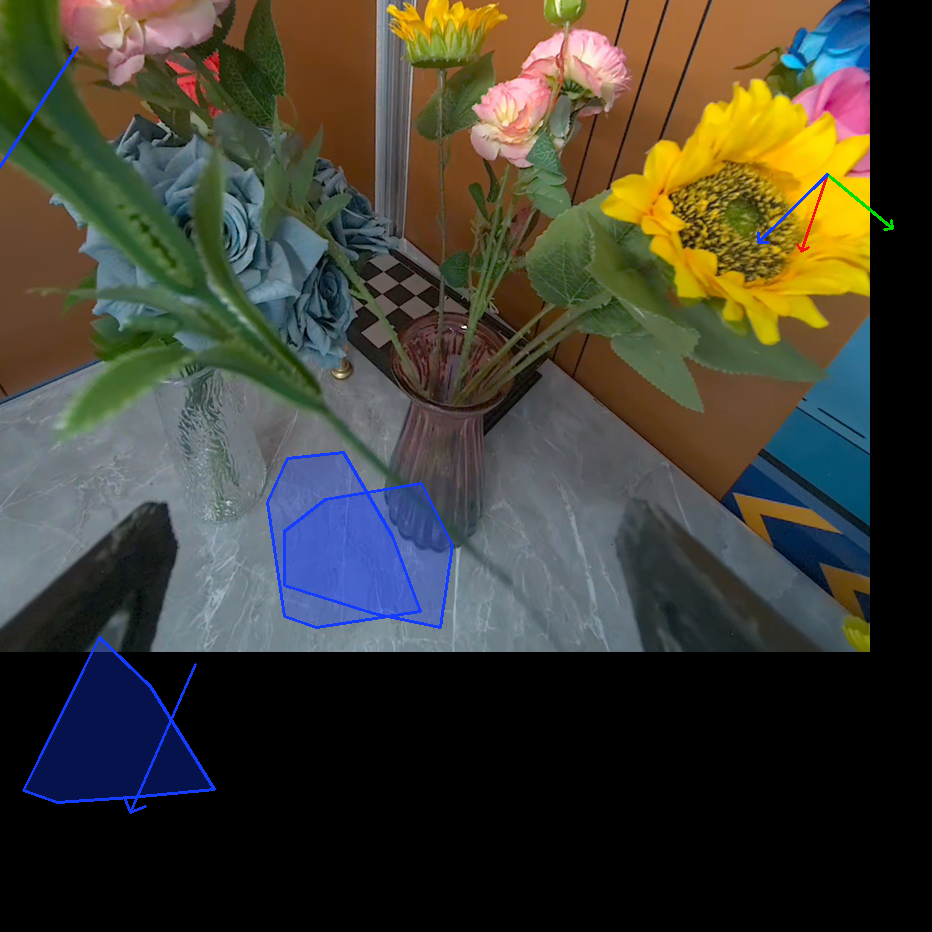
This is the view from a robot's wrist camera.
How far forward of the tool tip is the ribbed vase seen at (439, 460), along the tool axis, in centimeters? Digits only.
22.6
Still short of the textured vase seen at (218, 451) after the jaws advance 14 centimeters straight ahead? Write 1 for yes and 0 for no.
1
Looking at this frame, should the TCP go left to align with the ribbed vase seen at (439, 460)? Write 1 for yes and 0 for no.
0
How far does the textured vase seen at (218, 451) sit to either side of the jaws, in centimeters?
16.7 left
